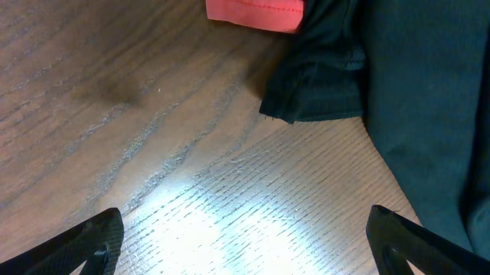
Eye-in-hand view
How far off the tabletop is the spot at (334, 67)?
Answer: 18 millimetres.
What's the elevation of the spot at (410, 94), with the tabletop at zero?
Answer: 22 millimetres.
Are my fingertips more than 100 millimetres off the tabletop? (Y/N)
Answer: N.
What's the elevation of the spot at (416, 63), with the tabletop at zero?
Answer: 27 millimetres.
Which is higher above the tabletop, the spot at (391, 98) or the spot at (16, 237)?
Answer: The spot at (391, 98).
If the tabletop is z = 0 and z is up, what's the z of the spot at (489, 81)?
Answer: 22 millimetres.
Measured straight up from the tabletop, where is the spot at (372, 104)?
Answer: 17 millimetres.
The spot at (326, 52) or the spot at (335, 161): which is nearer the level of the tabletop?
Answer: The spot at (335, 161).
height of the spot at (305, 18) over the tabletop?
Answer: 18 millimetres.
